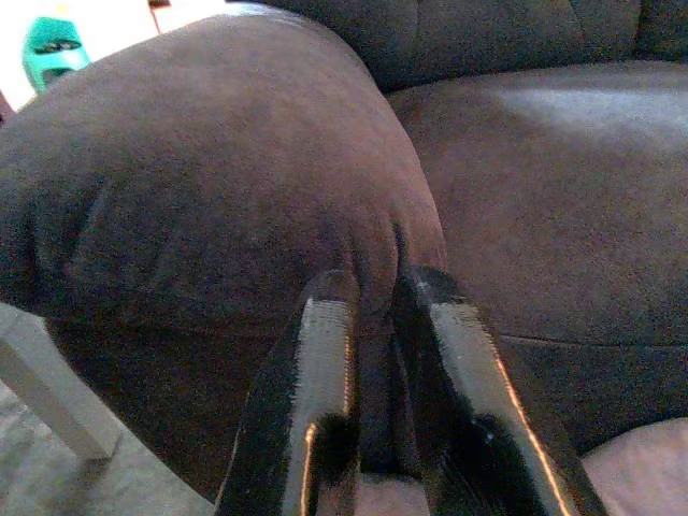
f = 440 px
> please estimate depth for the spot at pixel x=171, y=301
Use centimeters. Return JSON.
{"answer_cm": 20.1}
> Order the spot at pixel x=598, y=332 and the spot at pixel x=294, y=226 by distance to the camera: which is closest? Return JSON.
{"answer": "spot at pixel x=294, y=226"}
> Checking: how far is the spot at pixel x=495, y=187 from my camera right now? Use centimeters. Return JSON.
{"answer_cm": 37.4}
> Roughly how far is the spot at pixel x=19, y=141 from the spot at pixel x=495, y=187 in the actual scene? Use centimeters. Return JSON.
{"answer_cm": 33.3}
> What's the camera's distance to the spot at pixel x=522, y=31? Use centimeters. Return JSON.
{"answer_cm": 64.1}
